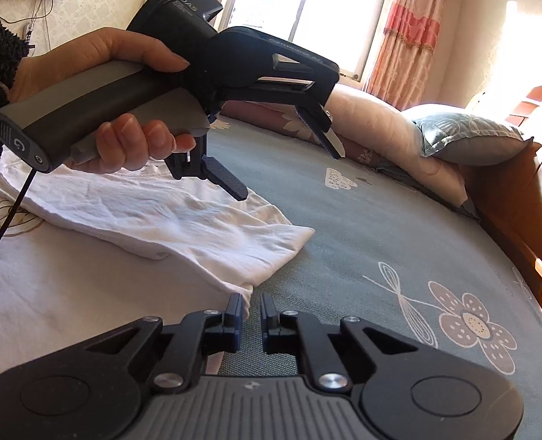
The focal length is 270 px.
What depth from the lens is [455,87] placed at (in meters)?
1.564

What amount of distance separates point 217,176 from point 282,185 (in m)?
0.182

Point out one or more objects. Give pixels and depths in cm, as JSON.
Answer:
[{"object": "blue-grey pillow", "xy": [467, 140], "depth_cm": 63.3}, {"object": "folded shirt", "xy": [186, 226], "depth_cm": 23.9}, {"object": "rolled pink quilt", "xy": [373, 121], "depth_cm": 72.8}]

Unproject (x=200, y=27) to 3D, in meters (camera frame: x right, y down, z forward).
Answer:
(-0.042, -0.123, 0.142)

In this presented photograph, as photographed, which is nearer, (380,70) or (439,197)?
(439,197)

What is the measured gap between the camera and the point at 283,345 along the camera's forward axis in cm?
8.8

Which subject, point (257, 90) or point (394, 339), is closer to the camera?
point (394, 339)

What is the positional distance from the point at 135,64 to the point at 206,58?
4.5 cm

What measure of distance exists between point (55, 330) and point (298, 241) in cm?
21.4

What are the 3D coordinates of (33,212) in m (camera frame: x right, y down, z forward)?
(-0.216, -0.010, 0.187)

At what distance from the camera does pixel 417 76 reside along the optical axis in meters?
1.757

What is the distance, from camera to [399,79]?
184.7 cm

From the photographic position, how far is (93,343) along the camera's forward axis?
62 millimetres

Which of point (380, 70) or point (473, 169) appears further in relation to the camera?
point (380, 70)

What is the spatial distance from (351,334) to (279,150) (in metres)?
0.564

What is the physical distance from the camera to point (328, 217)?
36.1cm

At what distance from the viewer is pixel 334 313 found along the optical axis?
20.5 cm

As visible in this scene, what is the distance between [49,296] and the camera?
5.14 inches
